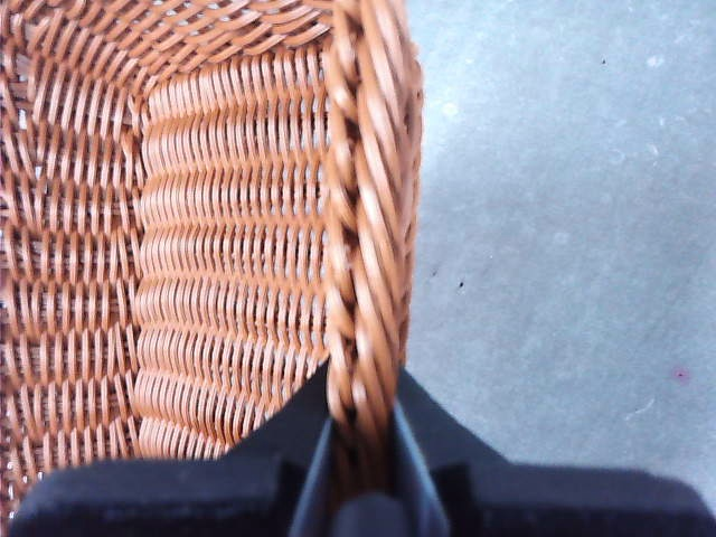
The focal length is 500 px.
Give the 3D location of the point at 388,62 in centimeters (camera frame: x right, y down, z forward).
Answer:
(0.4, -3.5, 8.7)

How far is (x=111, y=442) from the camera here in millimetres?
225

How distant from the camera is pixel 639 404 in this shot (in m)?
0.336

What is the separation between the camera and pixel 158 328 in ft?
0.717

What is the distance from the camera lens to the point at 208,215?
205 mm

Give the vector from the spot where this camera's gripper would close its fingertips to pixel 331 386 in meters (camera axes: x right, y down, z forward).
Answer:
(-0.006, -0.004, -0.042)

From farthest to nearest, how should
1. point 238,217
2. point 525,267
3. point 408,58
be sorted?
point 525,267, point 238,217, point 408,58

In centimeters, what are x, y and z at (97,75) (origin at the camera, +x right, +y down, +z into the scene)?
(-11.3, -8.0, 21.3)

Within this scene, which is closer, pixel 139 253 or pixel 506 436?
pixel 139 253

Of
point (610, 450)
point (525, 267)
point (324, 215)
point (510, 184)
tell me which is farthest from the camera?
point (510, 184)

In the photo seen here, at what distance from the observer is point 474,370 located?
0.375 m

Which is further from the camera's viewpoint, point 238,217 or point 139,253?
point 139,253

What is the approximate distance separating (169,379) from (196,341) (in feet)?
0.077

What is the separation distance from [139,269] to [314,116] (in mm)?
114

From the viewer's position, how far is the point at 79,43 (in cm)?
20.1

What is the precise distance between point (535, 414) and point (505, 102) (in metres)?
0.274

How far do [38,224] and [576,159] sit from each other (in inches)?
14.90

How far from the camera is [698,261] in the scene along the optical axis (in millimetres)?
360

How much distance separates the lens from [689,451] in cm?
31.9

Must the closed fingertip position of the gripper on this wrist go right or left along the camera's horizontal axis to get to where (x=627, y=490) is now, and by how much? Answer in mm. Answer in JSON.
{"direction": "right", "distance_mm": 29}

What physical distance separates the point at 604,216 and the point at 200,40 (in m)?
0.321

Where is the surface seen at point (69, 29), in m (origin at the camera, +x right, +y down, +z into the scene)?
(-0.116, -0.093, 0.197)

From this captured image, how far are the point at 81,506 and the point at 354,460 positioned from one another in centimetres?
4.9

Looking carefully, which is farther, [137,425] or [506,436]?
[506,436]

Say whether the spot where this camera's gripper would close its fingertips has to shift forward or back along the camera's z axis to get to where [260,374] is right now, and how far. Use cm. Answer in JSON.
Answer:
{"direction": "forward", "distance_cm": 5.0}

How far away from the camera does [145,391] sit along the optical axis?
0.222m

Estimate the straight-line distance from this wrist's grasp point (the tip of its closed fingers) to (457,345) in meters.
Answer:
0.263
